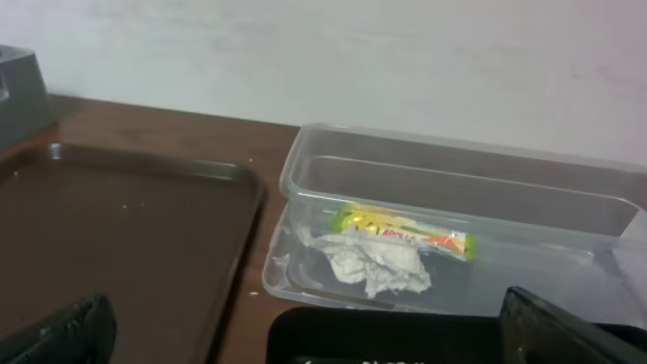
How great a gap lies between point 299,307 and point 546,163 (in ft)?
0.827

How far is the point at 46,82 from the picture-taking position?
625 millimetres

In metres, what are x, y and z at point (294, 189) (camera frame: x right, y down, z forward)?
(-0.025, 0.007, 0.336)

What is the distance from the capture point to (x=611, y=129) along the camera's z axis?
0.568m

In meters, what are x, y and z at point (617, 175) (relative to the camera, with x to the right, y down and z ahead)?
(0.251, -0.006, 0.349)

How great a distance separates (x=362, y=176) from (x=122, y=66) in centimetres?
45.6

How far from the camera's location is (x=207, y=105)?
2.018 ft

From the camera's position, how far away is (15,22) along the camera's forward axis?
0.580 meters

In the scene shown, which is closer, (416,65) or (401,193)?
(401,193)

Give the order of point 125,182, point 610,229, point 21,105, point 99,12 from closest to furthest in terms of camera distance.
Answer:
point 610,229 → point 125,182 → point 21,105 → point 99,12

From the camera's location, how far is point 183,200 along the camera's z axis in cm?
41.5

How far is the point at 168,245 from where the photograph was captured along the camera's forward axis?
35.2 centimetres

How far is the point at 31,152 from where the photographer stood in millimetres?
448

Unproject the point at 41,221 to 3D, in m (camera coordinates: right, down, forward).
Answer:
(-0.272, 0.038, 0.357)

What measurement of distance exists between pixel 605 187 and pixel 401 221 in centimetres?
17.8

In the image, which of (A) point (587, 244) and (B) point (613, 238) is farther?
(A) point (587, 244)

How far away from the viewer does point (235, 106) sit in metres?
0.612

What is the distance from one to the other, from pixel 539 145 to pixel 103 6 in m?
0.675

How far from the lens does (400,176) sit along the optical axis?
1.224ft

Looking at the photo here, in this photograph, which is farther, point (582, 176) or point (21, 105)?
point (21, 105)

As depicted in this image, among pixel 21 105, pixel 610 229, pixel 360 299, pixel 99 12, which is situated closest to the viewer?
pixel 360 299

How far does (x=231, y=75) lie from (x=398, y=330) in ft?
1.486

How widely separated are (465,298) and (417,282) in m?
0.055
